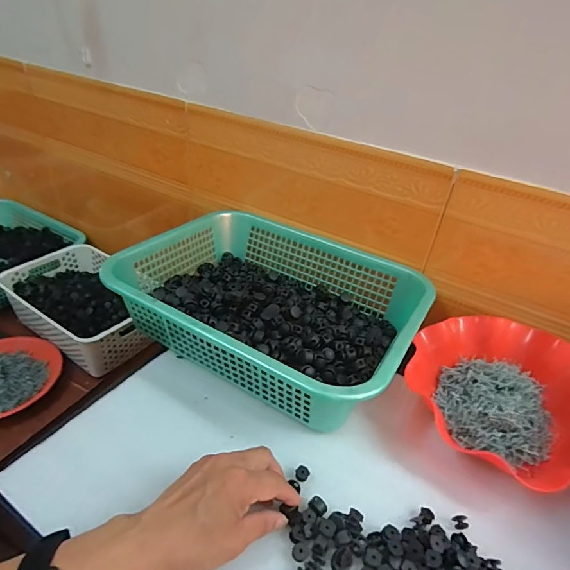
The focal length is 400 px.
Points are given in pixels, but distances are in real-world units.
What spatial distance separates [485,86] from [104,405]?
63.3cm

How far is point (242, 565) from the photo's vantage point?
13.48 inches

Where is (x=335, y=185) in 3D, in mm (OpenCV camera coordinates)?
(77, -152, 610)

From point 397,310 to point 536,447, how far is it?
0.239 meters

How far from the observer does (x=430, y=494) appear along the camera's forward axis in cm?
40.1

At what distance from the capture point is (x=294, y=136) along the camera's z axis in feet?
1.989

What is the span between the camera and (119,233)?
103.2 centimetres

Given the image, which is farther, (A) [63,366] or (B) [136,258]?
(A) [63,366]

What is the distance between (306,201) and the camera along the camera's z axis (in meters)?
0.646

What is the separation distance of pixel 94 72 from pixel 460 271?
2.504 feet

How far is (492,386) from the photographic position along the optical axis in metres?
0.485

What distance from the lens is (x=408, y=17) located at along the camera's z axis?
0.523 meters

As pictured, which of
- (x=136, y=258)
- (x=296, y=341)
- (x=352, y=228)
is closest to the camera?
(x=296, y=341)

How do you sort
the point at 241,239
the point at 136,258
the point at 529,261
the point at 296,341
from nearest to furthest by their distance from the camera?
1. the point at 296,341
2. the point at 529,261
3. the point at 136,258
4. the point at 241,239

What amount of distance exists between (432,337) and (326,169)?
0.949ft

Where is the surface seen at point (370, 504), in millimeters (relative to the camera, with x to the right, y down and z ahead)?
(84, 215, 391)

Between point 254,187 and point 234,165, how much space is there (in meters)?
0.050

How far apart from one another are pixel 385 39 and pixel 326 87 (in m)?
0.094

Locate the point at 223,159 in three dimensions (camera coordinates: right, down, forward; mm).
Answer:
(-108, -219, 696)

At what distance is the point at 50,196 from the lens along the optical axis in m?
1.192

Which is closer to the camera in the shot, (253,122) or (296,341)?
(296,341)

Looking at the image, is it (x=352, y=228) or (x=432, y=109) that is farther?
(x=352, y=228)

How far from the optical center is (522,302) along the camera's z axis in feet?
1.760
